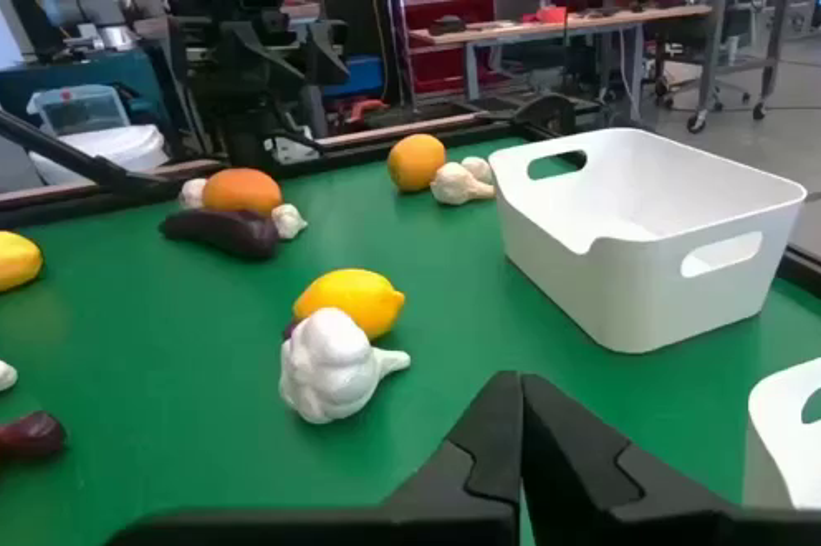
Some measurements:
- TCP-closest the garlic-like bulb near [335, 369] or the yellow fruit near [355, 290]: garlic-like bulb
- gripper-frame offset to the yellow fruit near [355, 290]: 84 mm to the left, then 55 mm down, then 217 mm forward
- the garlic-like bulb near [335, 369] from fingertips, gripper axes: 79 mm to the left, then 71 mm down, then 142 mm forward
